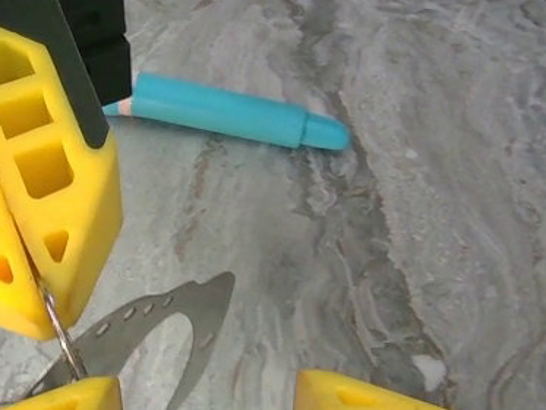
**Question:** Tell me how far into the scene the surface at 275,243 sits, measured from the camera. (in centimeters) Answer in a sentence.
**Answer:** It's roughly 38.9 cm from the lens.

**Question:** Tell me how far into the scene the surface at 321,242 sits, measured from the camera. (in centimeters) Answer in a sentence.
**Answer:** It's roughly 39.5 cm from the lens.

**Question:** Tell me how far into the scene the surface at 123,343 sits, measured from the camera. (in centimeters) Answer in a sentence.
**Answer:** It's roughly 32.7 cm from the lens.

**Question:** Tell me how far into the scene the surface at 524,270 sits, measured from the camera. (in centimeters) Answer in a sentence.
**Answer:** It's roughly 40.3 cm from the lens.

**Question:** Tell me how far into the scene the surface at 543,409 sits, measured from the camera. (in centimeters) Answer in a sentence.
**Answer:** It's roughly 34.2 cm from the lens.

**Question:** Tell me how far into the scene the surface at 499,243 sits, measured from the camera. (in centimeters) Answer in a sentence.
**Answer:** It's roughly 41.5 cm from the lens.

**Question:** Estimate the distance between the camera and the surface at 117,319. (in centimeters) Tell me briefly.
**Answer:** Roughly 33.6 cm from the viewpoint.

